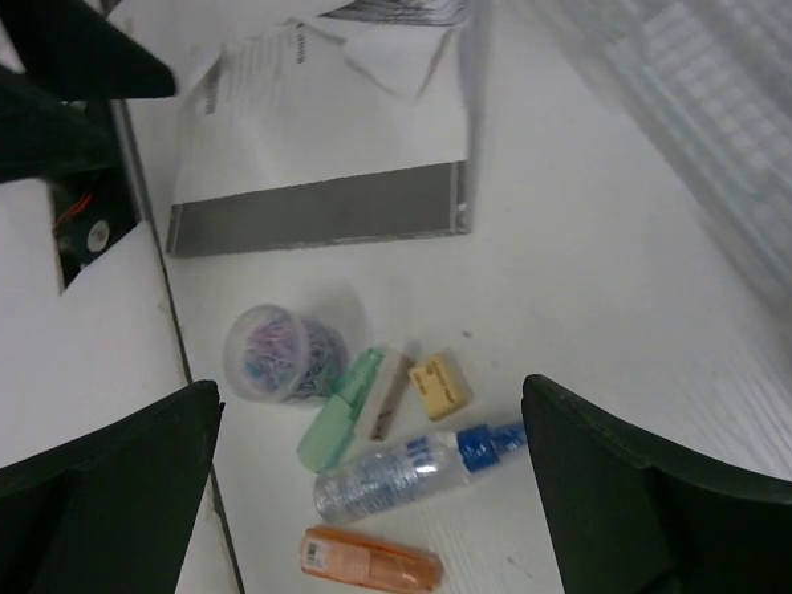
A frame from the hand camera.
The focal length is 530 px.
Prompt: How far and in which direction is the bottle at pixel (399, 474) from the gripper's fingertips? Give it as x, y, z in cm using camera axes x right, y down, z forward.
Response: [1.1, 6.2, 13.2]

